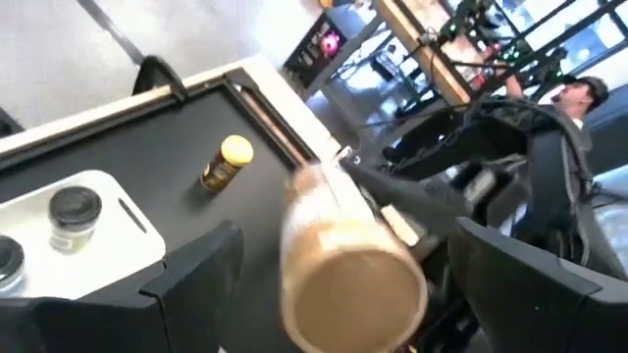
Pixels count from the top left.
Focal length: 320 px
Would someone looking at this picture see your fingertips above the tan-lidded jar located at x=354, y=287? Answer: yes
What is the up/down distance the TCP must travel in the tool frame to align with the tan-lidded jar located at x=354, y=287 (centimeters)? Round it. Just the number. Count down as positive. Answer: 3
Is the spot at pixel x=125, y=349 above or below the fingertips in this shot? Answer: below
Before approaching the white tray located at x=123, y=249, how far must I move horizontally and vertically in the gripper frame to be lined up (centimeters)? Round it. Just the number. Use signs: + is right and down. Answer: [-27, 18]
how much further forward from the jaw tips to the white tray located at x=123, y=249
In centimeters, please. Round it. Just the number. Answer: 27
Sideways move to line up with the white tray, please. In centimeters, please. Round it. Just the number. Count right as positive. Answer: -27
